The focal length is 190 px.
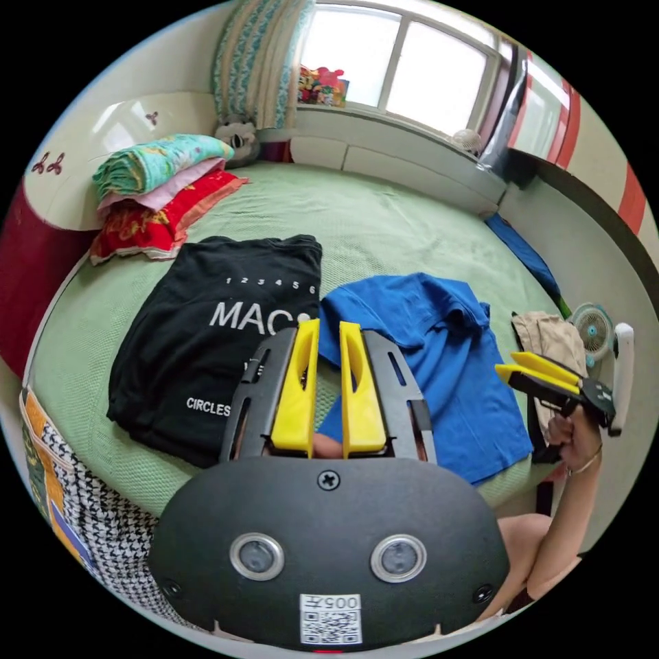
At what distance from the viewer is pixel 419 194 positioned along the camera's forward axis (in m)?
1.199

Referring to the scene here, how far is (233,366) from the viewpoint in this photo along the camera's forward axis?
0.256 meters

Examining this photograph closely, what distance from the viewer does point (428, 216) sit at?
35.31 inches

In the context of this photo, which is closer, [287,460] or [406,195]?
[287,460]

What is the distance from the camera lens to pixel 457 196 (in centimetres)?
125.8

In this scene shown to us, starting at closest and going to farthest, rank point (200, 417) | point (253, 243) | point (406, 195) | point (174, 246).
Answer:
1. point (200, 417)
2. point (253, 243)
3. point (174, 246)
4. point (406, 195)

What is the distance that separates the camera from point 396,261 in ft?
1.764

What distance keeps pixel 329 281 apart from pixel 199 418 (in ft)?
1.226

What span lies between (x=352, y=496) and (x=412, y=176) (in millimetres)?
1905

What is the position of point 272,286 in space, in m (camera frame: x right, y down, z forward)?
(-0.103, -0.084, 0.318)

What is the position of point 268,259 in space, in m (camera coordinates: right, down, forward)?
(-0.128, -0.150, 0.358)

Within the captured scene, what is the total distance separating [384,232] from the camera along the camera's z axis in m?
0.644

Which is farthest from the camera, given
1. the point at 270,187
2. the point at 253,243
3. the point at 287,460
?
the point at 270,187

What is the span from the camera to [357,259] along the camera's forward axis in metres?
0.505

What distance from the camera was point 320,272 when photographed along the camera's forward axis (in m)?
0.370

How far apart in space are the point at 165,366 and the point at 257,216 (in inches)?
23.82

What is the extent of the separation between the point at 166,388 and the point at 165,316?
0.395 ft

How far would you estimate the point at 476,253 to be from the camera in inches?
29.78

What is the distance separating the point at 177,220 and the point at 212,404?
0.672 metres

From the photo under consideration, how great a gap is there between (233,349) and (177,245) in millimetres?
507

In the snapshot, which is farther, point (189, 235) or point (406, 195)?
point (406, 195)

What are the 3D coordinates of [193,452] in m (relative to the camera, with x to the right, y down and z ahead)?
(-0.198, 0.167, 0.200)

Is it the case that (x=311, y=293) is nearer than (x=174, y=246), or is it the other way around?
(x=311, y=293)
